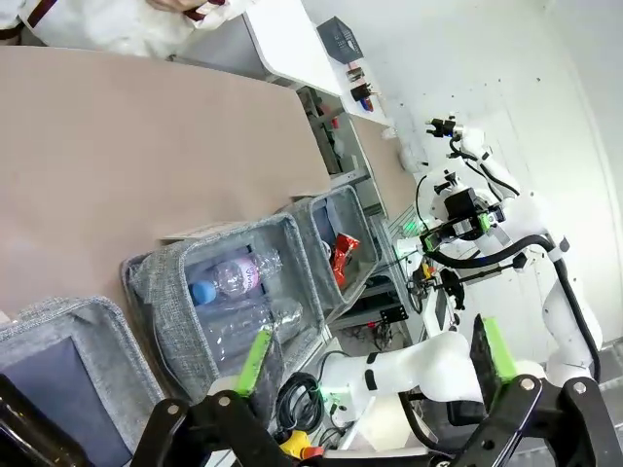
- What's the difference between how far point (614, 175) is and how far point (267, 275) is from the camera?
- Approx. 1.69m.
- What's the distance to point (483, 86) from the camera position?
- Approx. 2.68m.
- Guess how far point (297, 48) is from the lens.
- Approx. 1.15m.
- In terms of depth, which comes first from the camera: point (418, 76) or point (201, 346)?
- Point (201, 346).
